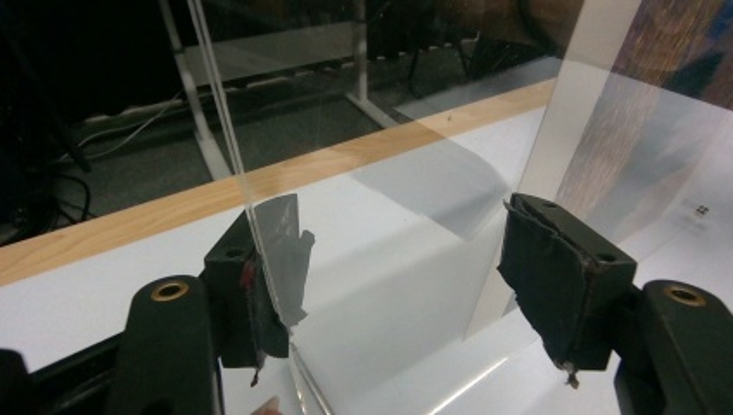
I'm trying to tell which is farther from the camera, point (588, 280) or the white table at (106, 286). The white table at (106, 286)
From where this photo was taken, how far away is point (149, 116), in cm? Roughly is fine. Approx. 181 cm
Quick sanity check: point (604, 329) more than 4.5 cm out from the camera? Yes
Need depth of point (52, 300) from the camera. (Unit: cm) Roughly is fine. Approx. 24 cm
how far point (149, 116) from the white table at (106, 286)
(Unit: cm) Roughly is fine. Approx. 186 cm
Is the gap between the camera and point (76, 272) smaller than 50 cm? Yes
